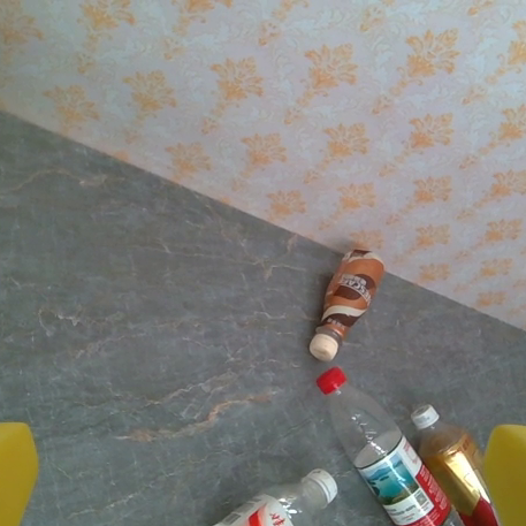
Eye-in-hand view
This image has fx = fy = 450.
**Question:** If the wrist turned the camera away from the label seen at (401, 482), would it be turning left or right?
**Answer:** left

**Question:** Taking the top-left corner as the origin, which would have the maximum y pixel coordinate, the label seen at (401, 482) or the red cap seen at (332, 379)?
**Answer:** the label

